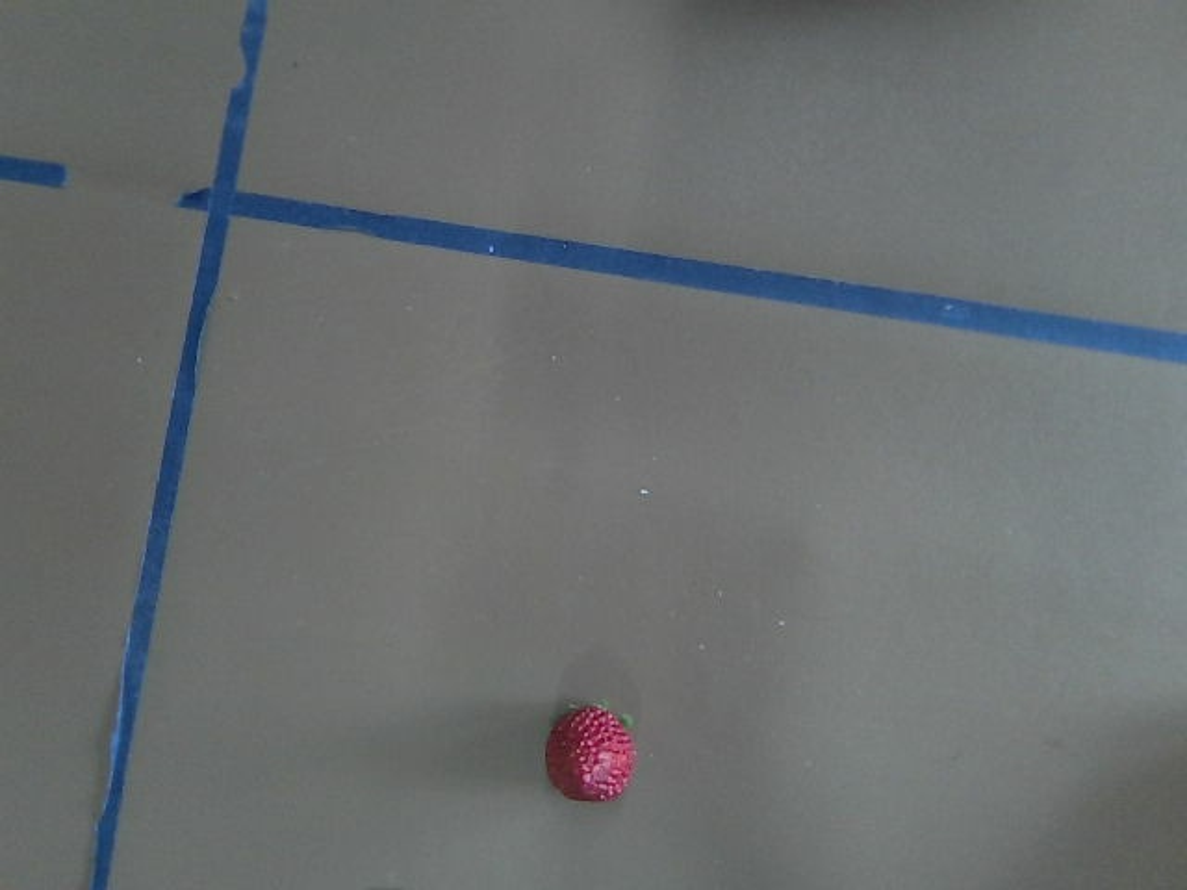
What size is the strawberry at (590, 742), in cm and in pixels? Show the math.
Physical size ≈ 3.0 cm
Edges: (590, 707), (590, 800)
Size in the image = 800 - 707 = 93 px
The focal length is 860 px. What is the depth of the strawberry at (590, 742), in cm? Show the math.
Depth = focal length * physical size / size in the image = 860 * 3.0 / 93 = 27.7 cm
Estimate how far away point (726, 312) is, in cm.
30.7
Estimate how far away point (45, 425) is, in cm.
35.1
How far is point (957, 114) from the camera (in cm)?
29.5
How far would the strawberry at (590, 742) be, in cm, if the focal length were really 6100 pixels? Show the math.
Depth = focal length * physical size / size in the image = 6100 * 3.0 / 93 = 196.8 cm
